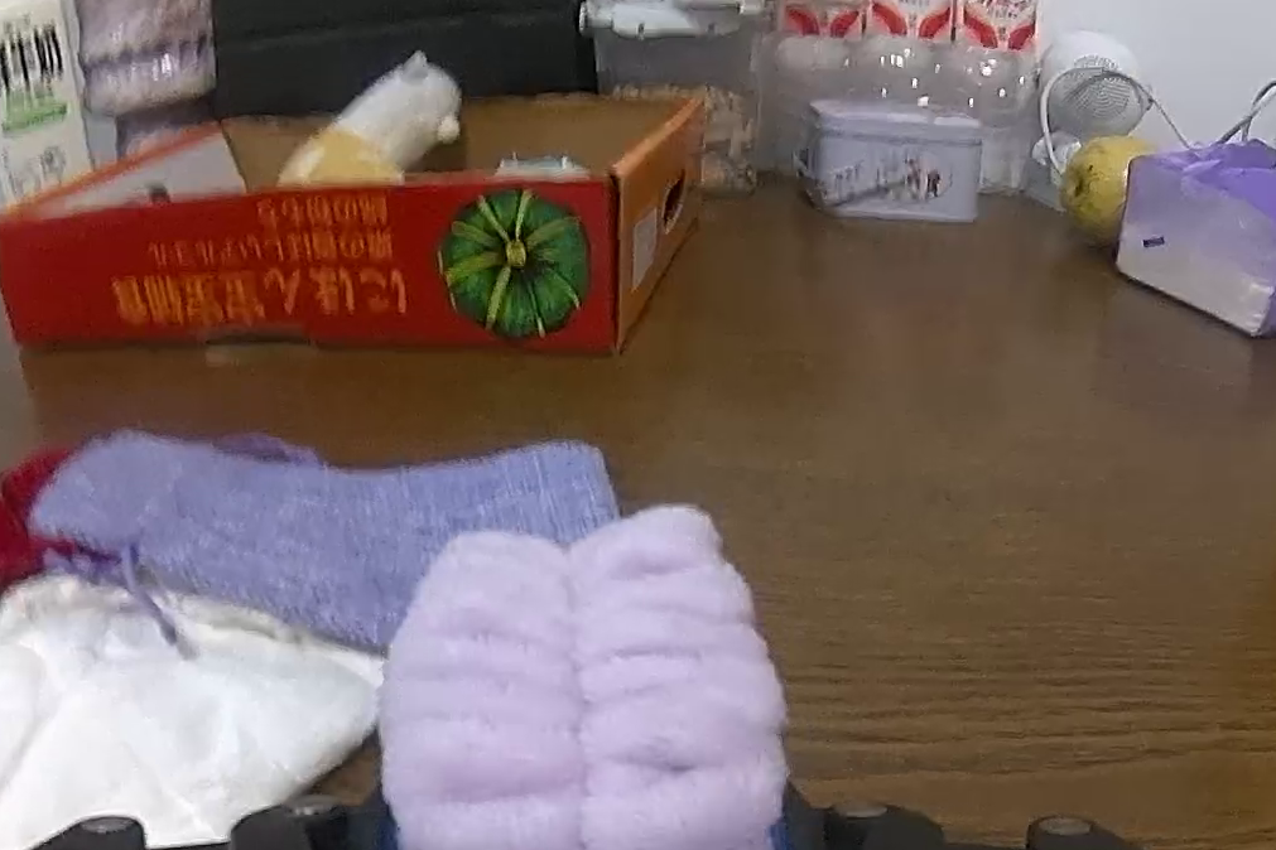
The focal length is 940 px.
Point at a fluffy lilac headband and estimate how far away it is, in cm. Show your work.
Position in the image: (586, 708)
Edge pixels: (382, 769), (786, 760)
Apparent size = sqrt((786 - 382)**2 + (769 - 760)**2) = 404 px
Physical size ~ 4.7 cm
Distance = focal length * physical size / apparent size = 940 * 4.7 / 404 = 10.9 cm
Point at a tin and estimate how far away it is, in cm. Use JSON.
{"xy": [895, 159], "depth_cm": 50.3}
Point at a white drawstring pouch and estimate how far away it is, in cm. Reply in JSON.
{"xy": [119, 720], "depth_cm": 16.6}
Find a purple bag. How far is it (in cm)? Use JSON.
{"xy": [1242, 241], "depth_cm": 35.9}
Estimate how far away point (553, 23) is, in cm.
50.6
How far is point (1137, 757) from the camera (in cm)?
17.2
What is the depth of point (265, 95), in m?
0.558
